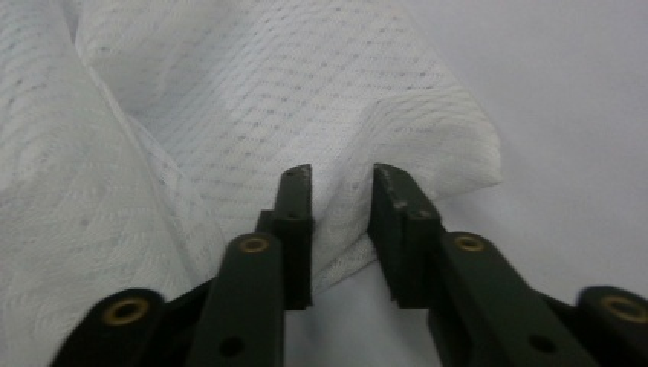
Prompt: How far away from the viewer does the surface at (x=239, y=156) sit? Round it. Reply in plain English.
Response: The surface at (x=239, y=156) sits about 0.11 m away.

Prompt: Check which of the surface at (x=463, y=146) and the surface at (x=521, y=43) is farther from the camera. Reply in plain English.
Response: It would be the surface at (x=521, y=43).

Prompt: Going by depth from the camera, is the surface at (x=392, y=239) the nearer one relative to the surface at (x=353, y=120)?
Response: Yes.

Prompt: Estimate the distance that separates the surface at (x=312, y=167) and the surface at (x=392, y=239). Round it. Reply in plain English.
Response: ~0.04 m

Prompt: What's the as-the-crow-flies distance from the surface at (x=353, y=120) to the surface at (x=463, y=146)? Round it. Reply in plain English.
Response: Estimated: 0.04 m.

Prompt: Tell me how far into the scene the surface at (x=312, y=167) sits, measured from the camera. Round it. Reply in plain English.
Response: About 0.11 m.

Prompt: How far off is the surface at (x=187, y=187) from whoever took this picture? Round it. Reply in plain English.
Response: 0.11 m from the camera.

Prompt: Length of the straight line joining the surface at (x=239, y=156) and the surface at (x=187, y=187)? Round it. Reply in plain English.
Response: About 0.02 m, straight-line.

